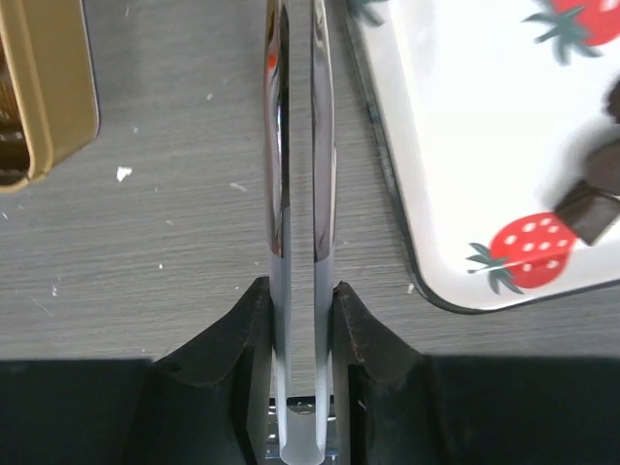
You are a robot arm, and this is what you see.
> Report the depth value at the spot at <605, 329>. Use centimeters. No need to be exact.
28
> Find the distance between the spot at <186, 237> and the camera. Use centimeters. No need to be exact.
26
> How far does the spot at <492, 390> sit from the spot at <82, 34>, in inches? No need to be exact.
9
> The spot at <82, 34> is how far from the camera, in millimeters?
195
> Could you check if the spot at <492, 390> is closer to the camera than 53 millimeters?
Yep
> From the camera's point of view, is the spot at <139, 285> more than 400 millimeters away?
Nope
